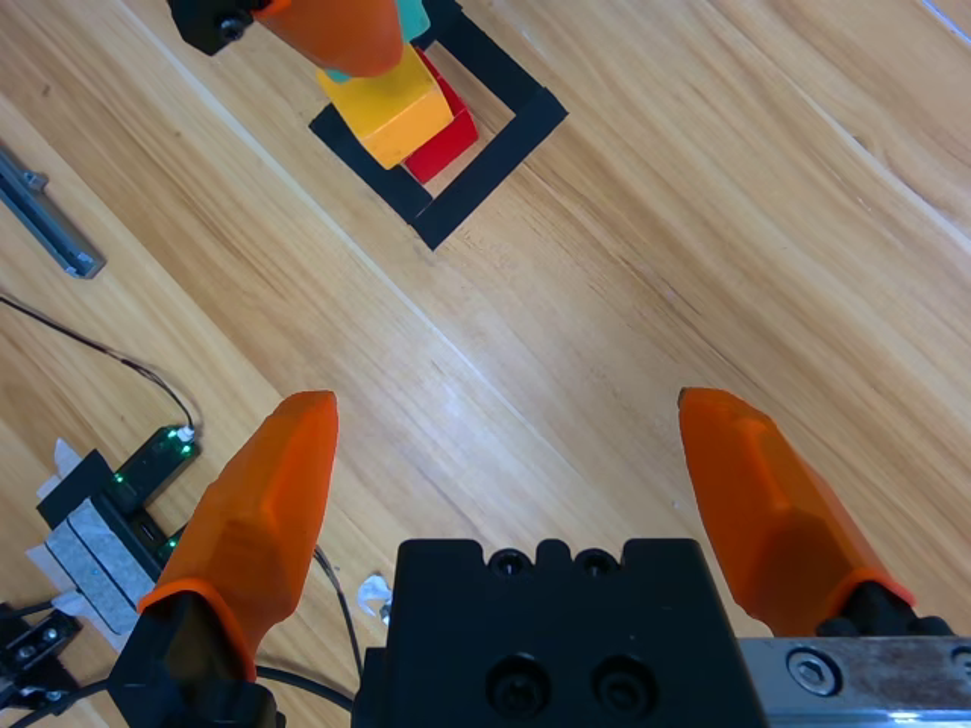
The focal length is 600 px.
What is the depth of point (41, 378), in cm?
36.0
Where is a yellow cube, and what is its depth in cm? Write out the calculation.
Pixel: (396, 109)
Opposite edges: (348, 124), (429, 70)
Span in pixels = √((429 − 348)² + (124 − 70)²) = 97 px
Actual span ≈ 4.0 cm
Depth = focal length × actual span ÷ span in pixels = 600 × 4.0 ÷ 97 = 24.7 cm
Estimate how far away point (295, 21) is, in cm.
14.9
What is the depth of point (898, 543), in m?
0.298
